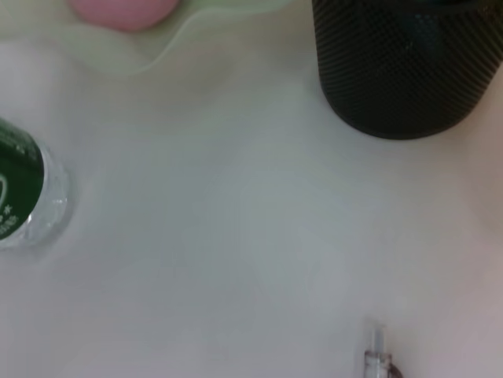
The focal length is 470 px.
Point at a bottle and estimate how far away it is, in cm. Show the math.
Pixel: (34, 179)
Opposite edges: (34, 139), (34, 245)
Size in pixels = 245 - 139 = 106 px
Real size ≈ 5.2 cm
Depth = focal length · real size / size in pixels = 470 · 5.2 / 106 = 23.1 cm
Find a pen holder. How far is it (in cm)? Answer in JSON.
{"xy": [407, 66], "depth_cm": 16.8}
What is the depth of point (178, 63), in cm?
26.0
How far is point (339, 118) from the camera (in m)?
0.233
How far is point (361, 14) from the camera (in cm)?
15.0
